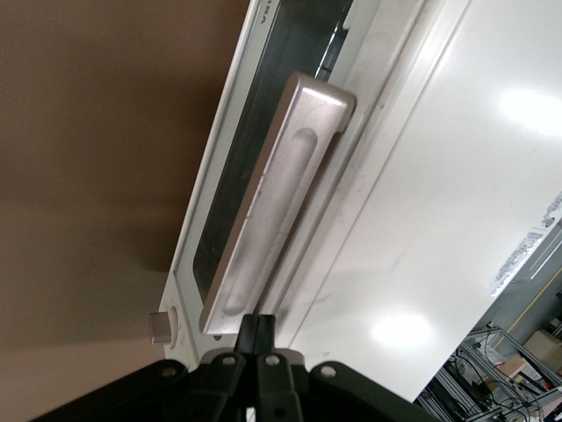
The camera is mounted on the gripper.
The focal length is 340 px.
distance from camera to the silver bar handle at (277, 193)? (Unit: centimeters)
The camera is 14.2 centimeters from the silver bar handle at (277, 193).
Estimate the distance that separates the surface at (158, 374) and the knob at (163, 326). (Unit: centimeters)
Around 22.8 centimeters.
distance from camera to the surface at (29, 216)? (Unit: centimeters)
Depth: 28.2 centimeters.
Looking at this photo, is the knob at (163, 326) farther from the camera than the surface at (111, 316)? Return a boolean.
False
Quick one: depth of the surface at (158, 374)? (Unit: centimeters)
Estimated at 9.9 centimeters.
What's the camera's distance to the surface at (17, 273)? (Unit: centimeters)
Roughly 30.3 centimeters from the viewpoint.
